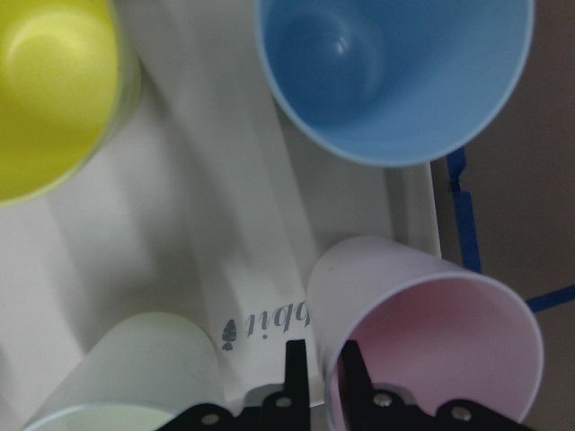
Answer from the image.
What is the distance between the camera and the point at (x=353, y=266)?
About 18.1cm.
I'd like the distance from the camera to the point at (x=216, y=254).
About 20.2cm.
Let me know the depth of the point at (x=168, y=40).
About 17.5cm.
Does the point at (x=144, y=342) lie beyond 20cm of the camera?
No.
